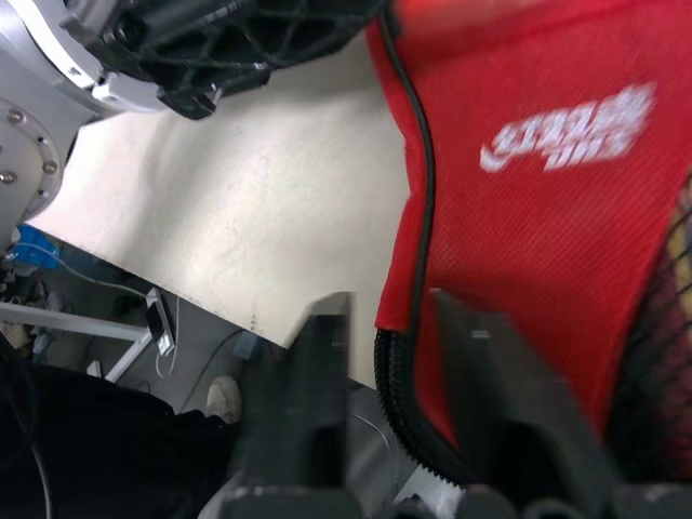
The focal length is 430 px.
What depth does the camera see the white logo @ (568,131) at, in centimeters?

10.4

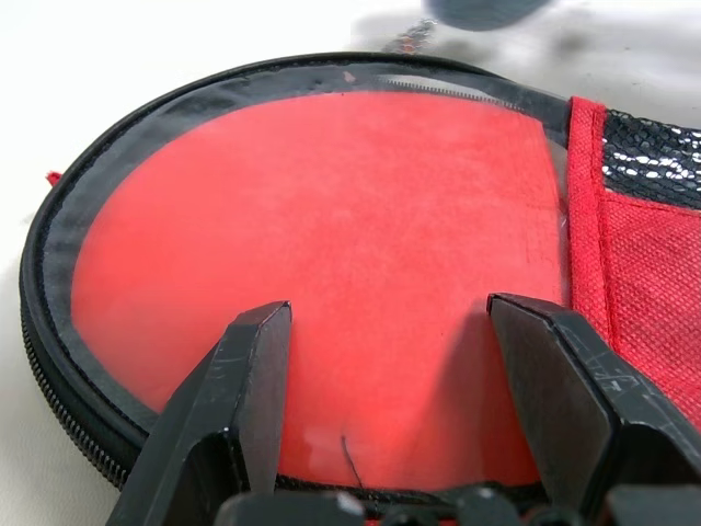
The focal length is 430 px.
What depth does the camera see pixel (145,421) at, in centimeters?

9.0

